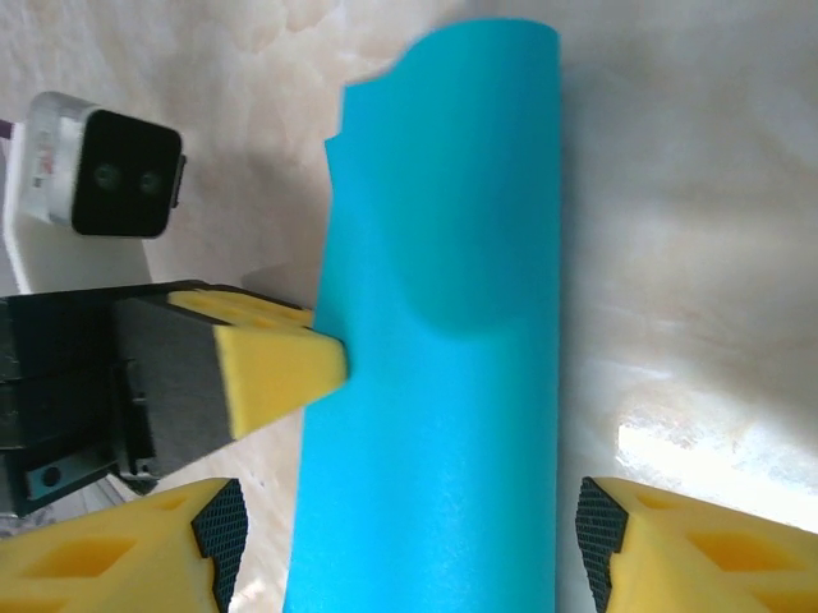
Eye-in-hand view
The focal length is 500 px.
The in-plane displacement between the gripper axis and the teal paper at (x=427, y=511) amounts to 0.00 meters right and 0.03 meters down.
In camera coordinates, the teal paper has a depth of 0.13 meters.
